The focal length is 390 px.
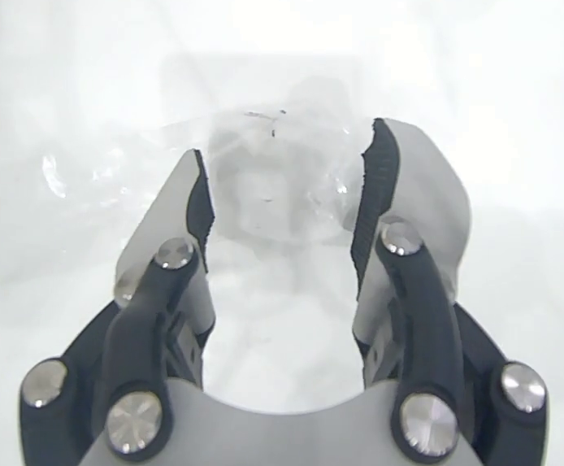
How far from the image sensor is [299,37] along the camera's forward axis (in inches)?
4.34

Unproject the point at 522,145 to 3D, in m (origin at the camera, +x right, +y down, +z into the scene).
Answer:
(0.079, -0.028, 0.120)

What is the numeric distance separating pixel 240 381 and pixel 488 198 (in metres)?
0.12

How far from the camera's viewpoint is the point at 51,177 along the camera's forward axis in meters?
0.14

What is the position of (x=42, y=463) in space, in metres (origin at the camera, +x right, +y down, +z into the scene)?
(-0.042, 0.040, 0.073)

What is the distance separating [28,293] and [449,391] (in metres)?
0.16

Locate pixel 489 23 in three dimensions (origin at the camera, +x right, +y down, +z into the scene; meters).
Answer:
(0.063, -0.063, 0.104)

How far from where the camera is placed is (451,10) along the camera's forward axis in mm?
104

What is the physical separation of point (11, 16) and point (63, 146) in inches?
1.78

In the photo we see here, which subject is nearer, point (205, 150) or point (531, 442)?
point (531, 442)

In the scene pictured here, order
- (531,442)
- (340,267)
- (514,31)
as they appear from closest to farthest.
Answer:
1. (531,442)
2. (514,31)
3. (340,267)

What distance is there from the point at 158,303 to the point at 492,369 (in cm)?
6.5

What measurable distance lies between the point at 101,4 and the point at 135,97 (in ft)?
0.10

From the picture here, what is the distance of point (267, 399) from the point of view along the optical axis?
0.18 meters

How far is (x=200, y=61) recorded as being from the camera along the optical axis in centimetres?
11.6

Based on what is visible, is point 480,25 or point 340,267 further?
point 340,267

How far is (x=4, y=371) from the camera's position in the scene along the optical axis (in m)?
0.18

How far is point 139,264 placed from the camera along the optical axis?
0.297 ft

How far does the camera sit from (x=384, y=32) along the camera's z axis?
108 mm

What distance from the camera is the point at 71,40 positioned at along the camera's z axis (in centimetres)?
11.6

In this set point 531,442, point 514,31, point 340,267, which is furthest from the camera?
point 340,267

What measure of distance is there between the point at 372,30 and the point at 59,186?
0.12 meters

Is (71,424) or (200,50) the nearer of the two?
(71,424)
